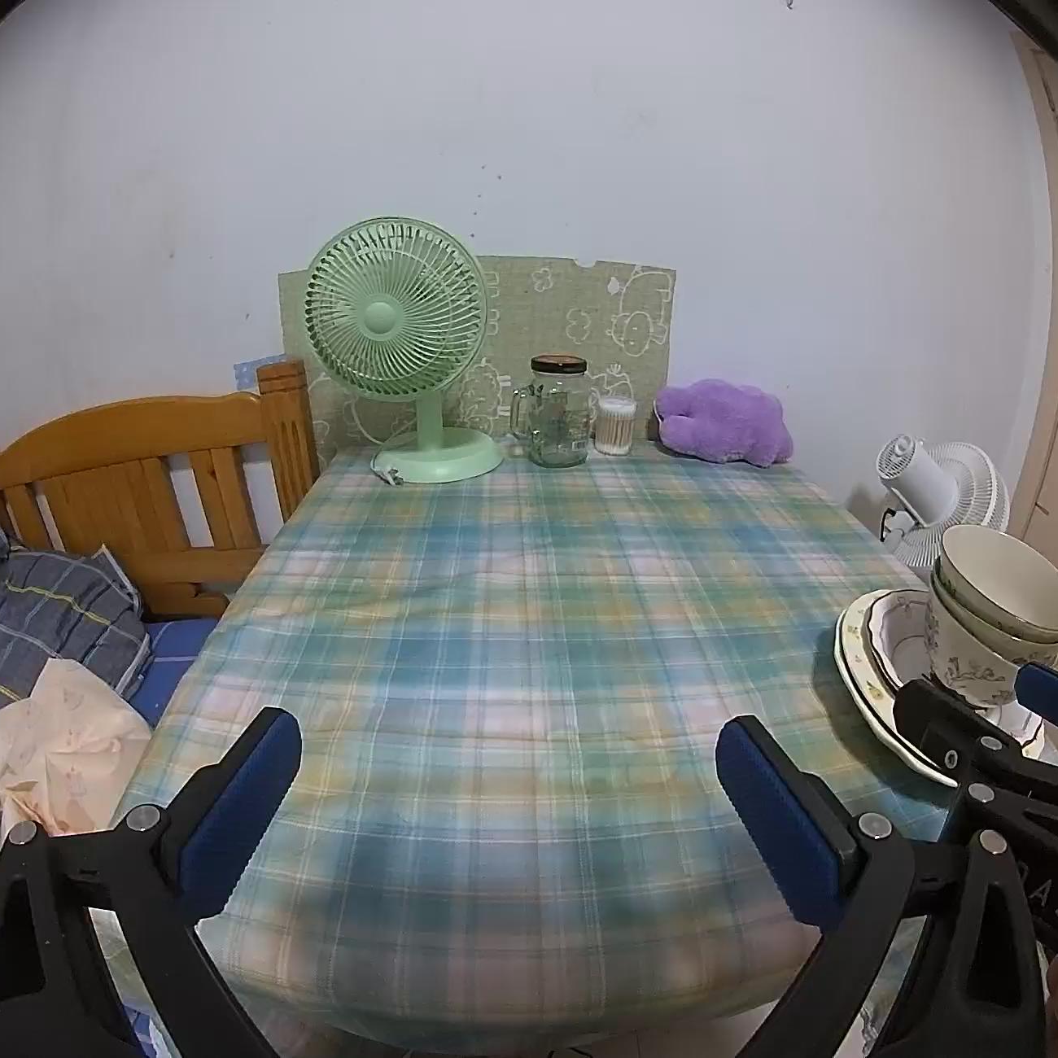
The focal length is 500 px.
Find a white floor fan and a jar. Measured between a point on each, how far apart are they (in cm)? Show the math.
White floor fan: at (932, 501), depth: about 61.4 cm
Jar: at (552, 409), depth: about 61.2 cm
Offset across the image: about 67.2 cm
Depth offset = 61.4 - 61.2 = 0.2 cm
Total distance = sqrt(offset across the image^2 + depth offset^2) = sqrt(67.2^2 + 0.2^2) = 67.2 cm
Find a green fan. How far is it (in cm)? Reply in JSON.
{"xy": [394, 306], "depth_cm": 45.6}
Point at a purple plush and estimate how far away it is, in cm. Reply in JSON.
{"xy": [714, 420], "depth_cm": 67.0}
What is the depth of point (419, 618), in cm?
38.3
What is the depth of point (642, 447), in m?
0.731
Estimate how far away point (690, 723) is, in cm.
29.1
